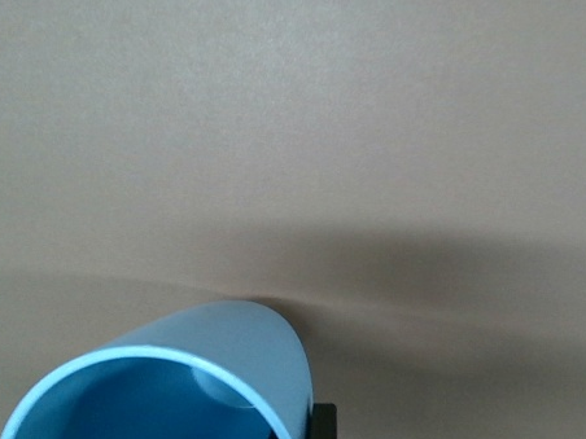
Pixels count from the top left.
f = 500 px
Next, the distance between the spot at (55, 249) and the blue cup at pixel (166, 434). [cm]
It's about 10.0 cm.

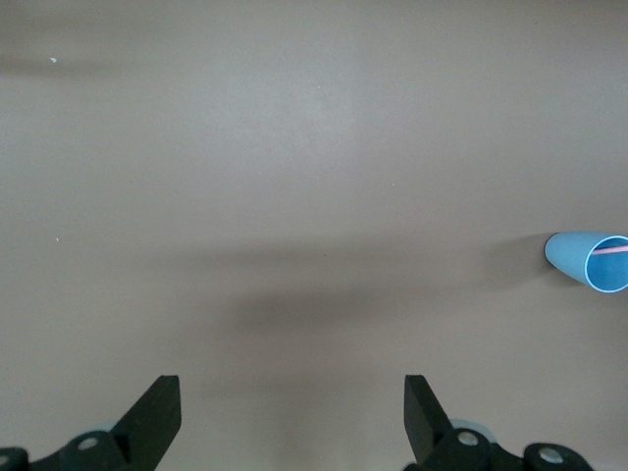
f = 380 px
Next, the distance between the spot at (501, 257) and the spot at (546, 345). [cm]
It's about 18.2 cm.

